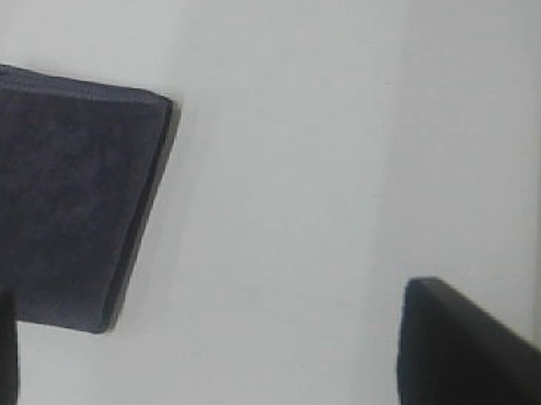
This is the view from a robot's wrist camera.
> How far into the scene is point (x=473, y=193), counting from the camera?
approx. 0.456 m
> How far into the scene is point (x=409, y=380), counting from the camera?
approx. 0.121 m
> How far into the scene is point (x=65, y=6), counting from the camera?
approx. 0.545 m
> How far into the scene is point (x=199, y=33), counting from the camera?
approx. 0.521 m
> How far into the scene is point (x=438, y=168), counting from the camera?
approx. 0.464 m
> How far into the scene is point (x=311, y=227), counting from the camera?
approx. 0.461 m
